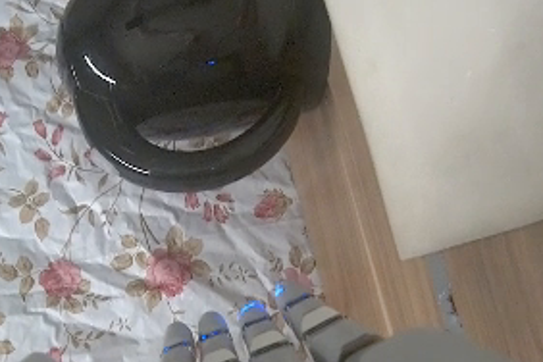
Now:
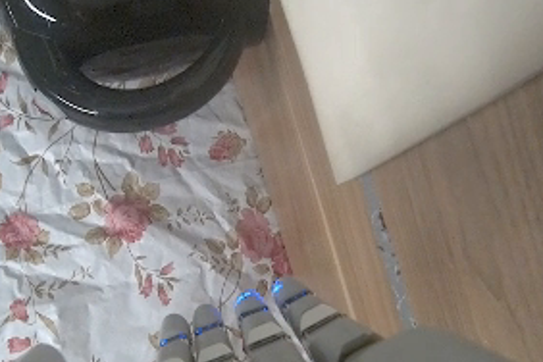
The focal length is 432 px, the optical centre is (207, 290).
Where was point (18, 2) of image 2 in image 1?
[82, 65]
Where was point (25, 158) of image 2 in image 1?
[73, 208]
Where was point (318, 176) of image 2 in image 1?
[374, 244]
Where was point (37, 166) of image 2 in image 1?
[84, 216]
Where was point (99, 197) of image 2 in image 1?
[142, 249]
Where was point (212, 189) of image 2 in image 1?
[256, 247]
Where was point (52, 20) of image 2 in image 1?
[112, 82]
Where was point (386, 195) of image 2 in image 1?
[458, 278]
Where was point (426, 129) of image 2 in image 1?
[521, 220]
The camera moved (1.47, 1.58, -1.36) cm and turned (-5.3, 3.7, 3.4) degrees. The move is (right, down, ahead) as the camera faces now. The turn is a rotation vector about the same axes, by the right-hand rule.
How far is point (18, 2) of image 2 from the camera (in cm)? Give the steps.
Match in image 1: (82, 65)
Lens distortion: small, but non-square pixels can throw off triangulation
Estimated depth ≈ 33.3 cm
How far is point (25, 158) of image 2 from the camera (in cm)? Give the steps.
Match in image 1: (73, 208)
Lens distortion: small, but non-square pixels can throw off triangulation
Estimated depth ≈ 50.0 cm
